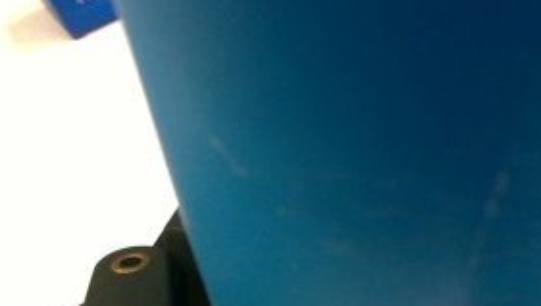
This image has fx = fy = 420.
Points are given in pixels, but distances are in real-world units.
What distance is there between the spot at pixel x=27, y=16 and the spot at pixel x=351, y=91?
0.488 m.

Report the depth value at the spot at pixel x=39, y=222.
0.242 m.

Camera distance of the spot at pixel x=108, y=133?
0.285 m.

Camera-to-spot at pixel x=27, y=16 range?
0.438 m.

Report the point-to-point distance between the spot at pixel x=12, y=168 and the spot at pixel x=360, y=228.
0.291 m.

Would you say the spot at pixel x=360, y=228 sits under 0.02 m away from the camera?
No.

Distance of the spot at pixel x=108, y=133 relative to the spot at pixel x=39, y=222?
0.070 m.

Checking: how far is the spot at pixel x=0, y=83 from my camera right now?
0.356 m.

